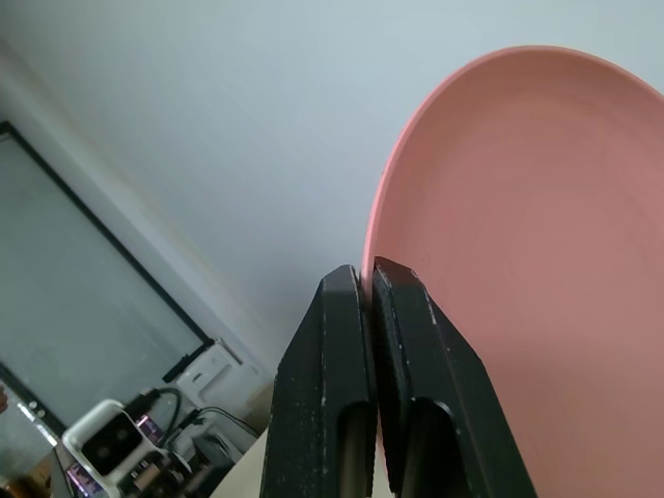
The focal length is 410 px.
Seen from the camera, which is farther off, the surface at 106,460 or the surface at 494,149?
surface at 106,460
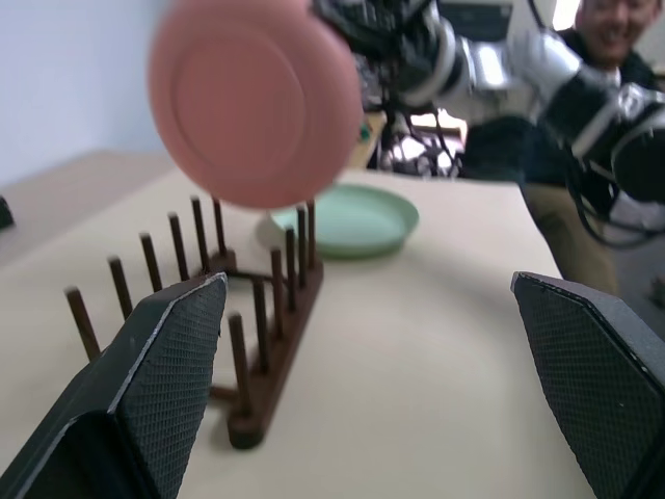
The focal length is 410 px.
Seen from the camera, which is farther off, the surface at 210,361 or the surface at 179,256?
surface at 179,256
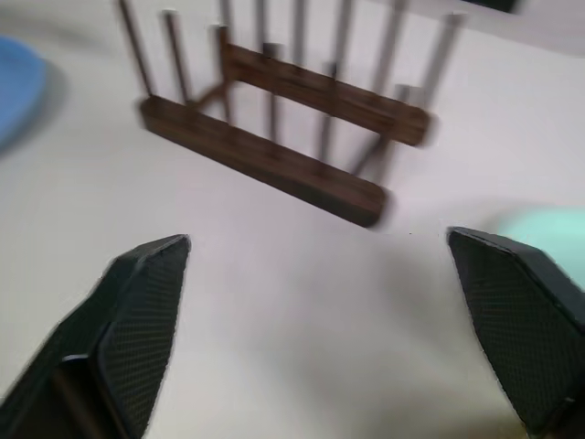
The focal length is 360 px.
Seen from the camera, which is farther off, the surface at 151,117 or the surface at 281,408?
surface at 151,117
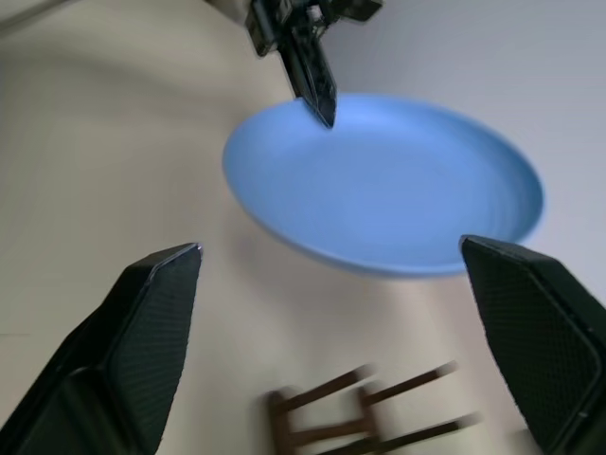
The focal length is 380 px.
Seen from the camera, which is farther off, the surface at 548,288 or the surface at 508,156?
surface at 508,156
